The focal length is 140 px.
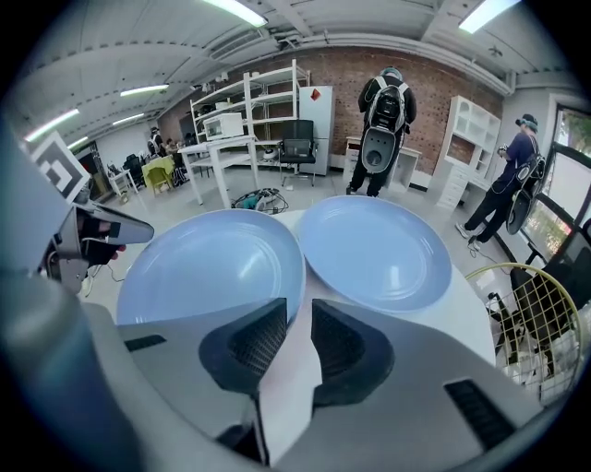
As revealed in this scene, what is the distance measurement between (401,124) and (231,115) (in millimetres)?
1682

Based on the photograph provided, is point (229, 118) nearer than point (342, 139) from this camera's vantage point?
Yes

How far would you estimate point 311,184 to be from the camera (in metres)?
2.084

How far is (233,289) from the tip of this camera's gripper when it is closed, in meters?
0.109

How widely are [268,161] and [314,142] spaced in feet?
3.387

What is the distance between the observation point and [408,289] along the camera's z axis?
0.484 feet

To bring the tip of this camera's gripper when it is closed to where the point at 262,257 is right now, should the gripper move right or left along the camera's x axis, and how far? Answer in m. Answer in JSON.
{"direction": "left", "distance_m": 0.042}

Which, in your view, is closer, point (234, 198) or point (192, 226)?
point (192, 226)

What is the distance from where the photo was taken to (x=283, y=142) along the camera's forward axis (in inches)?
67.94

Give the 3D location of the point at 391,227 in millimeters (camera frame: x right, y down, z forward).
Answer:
(179, -7, 240)

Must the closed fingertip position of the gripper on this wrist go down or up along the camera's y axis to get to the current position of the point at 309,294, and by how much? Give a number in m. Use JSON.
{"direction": "down", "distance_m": 0.024}

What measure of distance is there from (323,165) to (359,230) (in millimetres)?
2335

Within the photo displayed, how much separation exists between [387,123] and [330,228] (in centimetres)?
159.0

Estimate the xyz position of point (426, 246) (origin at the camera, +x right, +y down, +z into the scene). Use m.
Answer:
(0.222, 0.028, 0.191)

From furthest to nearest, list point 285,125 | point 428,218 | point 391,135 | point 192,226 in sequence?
point 285,125, point 428,218, point 391,135, point 192,226

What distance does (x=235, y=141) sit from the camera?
118.1 centimetres

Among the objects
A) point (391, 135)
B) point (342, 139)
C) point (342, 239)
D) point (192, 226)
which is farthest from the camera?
point (342, 139)

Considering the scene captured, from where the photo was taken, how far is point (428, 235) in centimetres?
19.9

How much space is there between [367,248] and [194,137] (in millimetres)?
5246

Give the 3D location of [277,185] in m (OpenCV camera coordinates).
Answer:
(-0.309, -0.690, 2.074)

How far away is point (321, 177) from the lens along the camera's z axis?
235.5 centimetres

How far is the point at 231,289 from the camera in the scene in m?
0.174

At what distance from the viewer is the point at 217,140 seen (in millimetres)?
1238

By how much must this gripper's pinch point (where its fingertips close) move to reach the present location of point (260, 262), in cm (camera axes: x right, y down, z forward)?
(-4.4, -0.9, 8.2)

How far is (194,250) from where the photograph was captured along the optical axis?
7.72 inches

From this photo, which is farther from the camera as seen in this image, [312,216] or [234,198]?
[234,198]

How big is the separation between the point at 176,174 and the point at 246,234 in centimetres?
348.6
